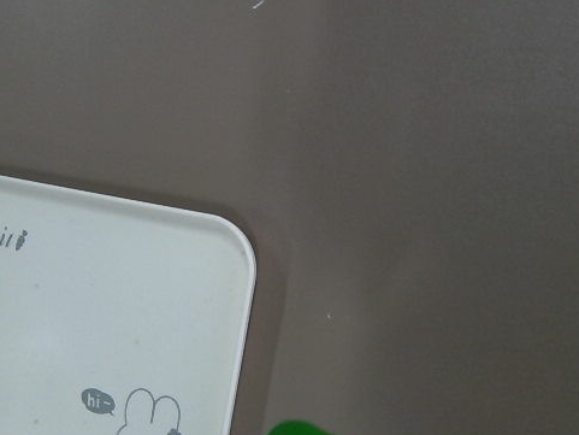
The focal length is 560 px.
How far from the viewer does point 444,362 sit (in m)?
0.302

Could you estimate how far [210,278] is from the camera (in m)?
0.349

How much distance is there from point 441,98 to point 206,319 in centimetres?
19.2

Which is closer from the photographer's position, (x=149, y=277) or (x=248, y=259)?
(x=248, y=259)

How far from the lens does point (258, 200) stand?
0.344m

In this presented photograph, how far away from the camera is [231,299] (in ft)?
1.126

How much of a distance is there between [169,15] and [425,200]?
0.210m

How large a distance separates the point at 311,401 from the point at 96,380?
0.502 feet

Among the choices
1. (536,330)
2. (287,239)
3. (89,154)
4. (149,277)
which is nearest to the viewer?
(536,330)

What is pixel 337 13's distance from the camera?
33.3 centimetres

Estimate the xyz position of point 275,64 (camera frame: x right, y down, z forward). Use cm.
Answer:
(-0.9, -9.4, 34.5)

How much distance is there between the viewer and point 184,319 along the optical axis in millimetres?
354

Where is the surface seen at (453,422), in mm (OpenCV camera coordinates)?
(87, 109, 299)

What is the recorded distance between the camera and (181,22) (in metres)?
0.369

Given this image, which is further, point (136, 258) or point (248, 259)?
point (136, 258)

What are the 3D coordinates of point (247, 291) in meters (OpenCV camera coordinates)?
(-0.025, 0.044, 0.333)

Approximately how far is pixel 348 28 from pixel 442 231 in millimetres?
130

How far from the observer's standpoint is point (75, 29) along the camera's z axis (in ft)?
1.311

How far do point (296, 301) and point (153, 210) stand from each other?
0.373 ft

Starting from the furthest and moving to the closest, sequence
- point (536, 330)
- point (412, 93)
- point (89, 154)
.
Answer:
1. point (89, 154)
2. point (412, 93)
3. point (536, 330)

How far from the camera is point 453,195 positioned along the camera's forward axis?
0.305 meters

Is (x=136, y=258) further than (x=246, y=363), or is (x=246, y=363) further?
(x=136, y=258)

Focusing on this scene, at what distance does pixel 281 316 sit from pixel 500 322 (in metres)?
0.122
